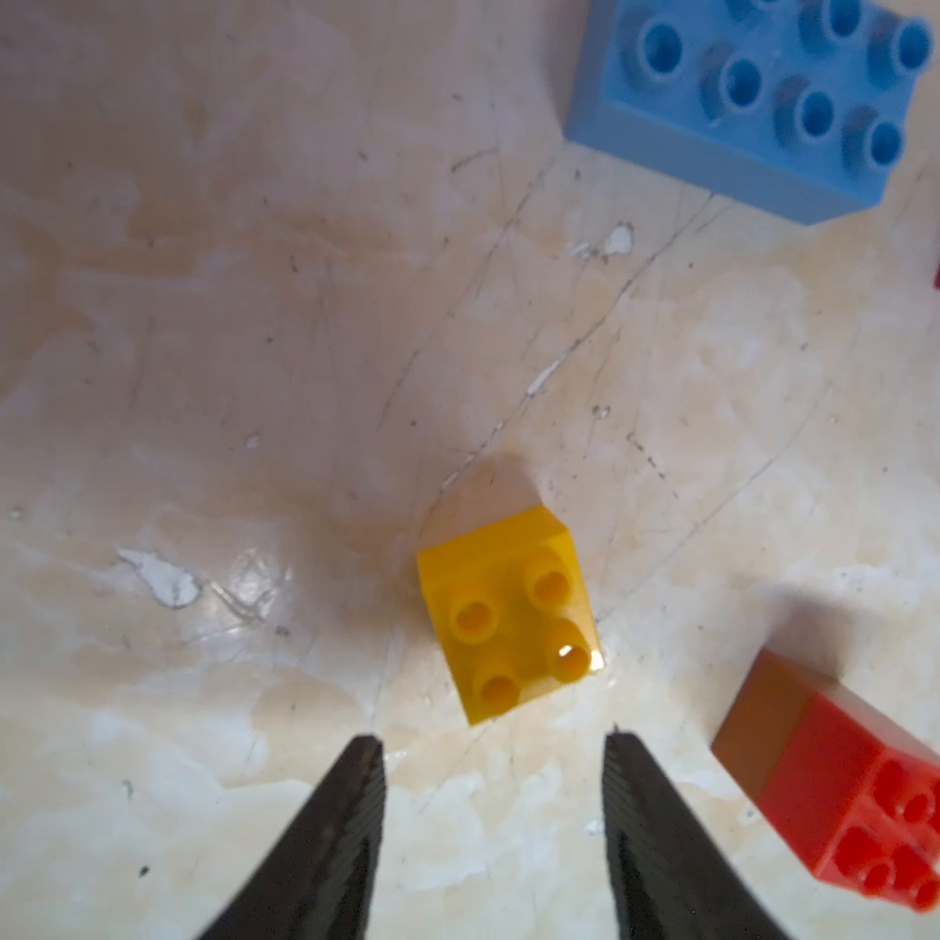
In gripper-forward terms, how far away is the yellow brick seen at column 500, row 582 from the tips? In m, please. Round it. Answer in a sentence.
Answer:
The forward distance from the fingertips along the gripper's axis to the yellow brick seen at column 500, row 582 is 0.02 metres.
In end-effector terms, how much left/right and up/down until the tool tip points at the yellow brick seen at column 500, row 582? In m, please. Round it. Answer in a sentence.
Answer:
The horizontal and vertical correction to target the yellow brick seen at column 500, row 582 is 0.00 metres to the right and 0.02 metres up.
